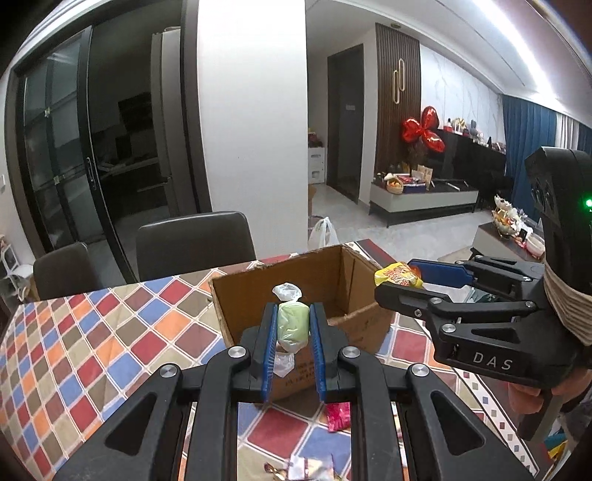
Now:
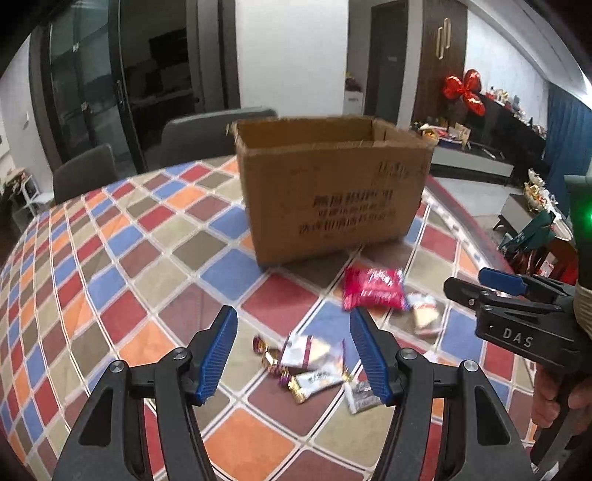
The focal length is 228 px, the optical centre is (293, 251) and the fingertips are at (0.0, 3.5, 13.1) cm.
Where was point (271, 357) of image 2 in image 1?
[280, 475]
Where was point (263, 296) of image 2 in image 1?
[263, 429]
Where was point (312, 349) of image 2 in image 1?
[309, 466]
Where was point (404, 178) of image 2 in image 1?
[373, 324]
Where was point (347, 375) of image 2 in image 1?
[338, 477]
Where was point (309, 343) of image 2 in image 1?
[306, 462]
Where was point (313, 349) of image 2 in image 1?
[309, 466]
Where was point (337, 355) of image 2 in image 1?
[329, 466]
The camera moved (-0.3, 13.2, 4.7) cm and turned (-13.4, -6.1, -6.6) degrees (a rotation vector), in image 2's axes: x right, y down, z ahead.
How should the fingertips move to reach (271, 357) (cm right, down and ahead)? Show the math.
In image 1: (280, 475)
Lens distortion: too large to triangulate
Estimated depth ~ 19.4 cm
Right of the camera ~ -2.0 cm
Down from the camera ~ 9.8 cm
Offset = (right, down, depth) - fingertips = (-2.0, 9.8, 19.4) - (0.0, 3.5, 13.1) = (-2.0, 6.3, 6.3) cm
Is that point where the fingertips would close? no
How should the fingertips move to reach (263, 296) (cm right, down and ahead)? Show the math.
In image 1: (263, 429)
Lens distortion: too large to triangulate
Estimated depth ~ 25.9 cm
Right of the camera = (x - centre x) * depth / focal length = (263 - 293) * 25.9 / 228 = -3.4 cm
Down from the camera = (y - centre y) * depth / focal length = (296 - 251) * 25.9 / 228 = 5.1 cm
Offset = (right, down, depth) - fingertips = (-3.4, 5.1, 25.9) - (0.0, 3.5, 13.1) = (-3.4, 1.6, 12.8) cm
Is that point where the fingertips would close? no
